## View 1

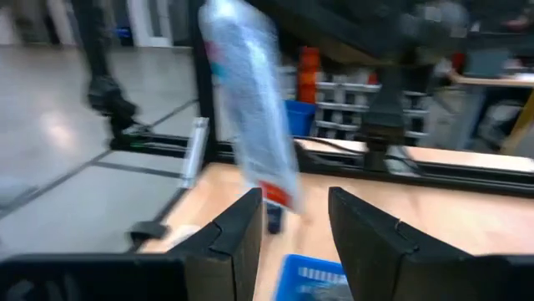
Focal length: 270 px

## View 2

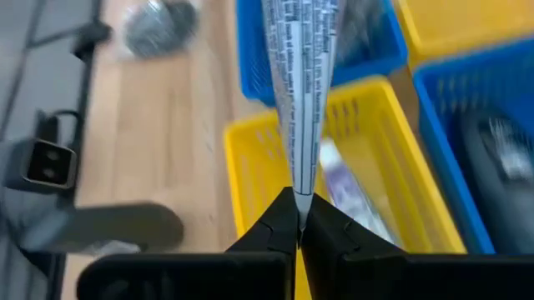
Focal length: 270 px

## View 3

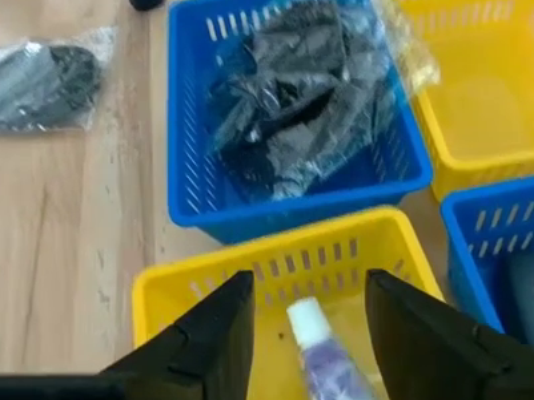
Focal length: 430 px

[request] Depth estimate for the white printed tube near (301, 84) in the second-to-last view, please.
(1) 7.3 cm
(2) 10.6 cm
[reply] (1) 7.3 cm
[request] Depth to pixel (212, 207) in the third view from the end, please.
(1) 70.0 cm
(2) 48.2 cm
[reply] (2) 48.2 cm
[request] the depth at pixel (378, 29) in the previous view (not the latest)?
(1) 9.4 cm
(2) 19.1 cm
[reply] (2) 19.1 cm
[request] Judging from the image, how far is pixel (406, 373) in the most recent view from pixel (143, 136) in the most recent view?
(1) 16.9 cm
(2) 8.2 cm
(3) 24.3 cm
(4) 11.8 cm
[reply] (3) 24.3 cm
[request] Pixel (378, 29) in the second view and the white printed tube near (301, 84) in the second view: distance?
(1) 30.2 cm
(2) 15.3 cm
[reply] (2) 15.3 cm
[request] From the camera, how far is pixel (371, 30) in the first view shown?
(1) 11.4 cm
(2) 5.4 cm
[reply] (1) 11.4 cm
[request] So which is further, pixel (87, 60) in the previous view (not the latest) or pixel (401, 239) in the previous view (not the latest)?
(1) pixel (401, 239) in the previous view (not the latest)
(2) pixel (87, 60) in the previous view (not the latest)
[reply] (2) pixel (87, 60) in the previous view (not the latest)
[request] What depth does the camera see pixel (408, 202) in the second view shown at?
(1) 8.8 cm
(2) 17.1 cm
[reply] (2) 17.1 cm
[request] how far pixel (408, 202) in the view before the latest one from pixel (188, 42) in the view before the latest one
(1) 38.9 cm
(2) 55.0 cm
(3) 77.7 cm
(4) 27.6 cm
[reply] (4) 27.6 cm
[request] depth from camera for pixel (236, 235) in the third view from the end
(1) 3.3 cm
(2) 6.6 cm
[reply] (2) 6.6 cm
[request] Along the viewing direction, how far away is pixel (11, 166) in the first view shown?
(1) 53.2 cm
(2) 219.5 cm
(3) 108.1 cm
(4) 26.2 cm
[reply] (2) 219.5 cm
